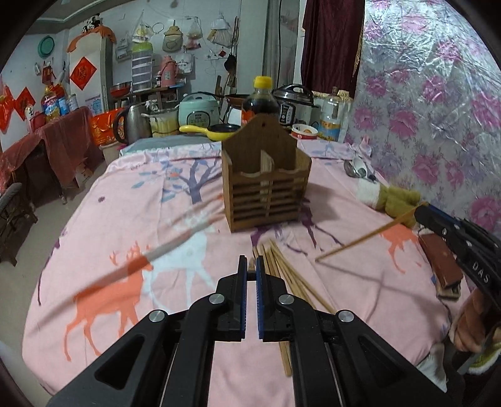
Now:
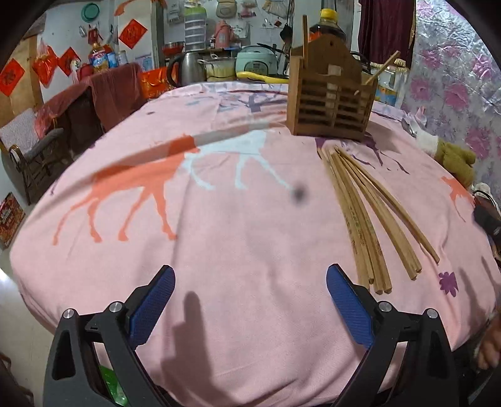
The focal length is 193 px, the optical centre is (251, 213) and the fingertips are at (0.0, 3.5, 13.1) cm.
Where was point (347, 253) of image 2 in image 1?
[276, 352]
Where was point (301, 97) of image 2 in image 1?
[233, 201]
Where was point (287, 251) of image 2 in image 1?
[233, 359]
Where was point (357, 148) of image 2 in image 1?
[291, 234]
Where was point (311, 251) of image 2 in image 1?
[249, 356]
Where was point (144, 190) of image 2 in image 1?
[121, 314]
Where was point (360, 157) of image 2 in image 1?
[293, 244]
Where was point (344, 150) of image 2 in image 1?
[278, 243]
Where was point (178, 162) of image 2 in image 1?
[139, 284]
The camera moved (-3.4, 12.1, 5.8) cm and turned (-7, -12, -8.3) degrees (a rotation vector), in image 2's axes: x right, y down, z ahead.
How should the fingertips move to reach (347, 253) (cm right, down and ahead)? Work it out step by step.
In image 1: (276, 352)
Lens distortion: too large to triangulate
Estimated depth: about 14.7 cm
Right of the camera: about 8.1 cm
Down from the camera: about 3.4 cm
Offset = (right, down, depth) - fingertips = (8.1, 3.4, 14.7) - (0.0, 3.5, 13.1) = (8.1, -0.1, 1.6) cm
Would closing now pinch that exact spot? no
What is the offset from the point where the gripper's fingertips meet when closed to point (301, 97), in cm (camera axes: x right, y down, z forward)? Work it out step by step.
In image 1: (233, 201)
Lens distortion: too large to triangulate
Estimated depth: about 25.0 cm
Right of the camera: about 7.6 cm
Down from the camera: about -17.7 cm
Offset = (right, down, depth) - fingertips = (7.6, -17.7, 25.0) - (0.0, 3.5, 13.1) = (7.6, -21.2, 11.9) cm
Would closing now pinch that exact spot? no
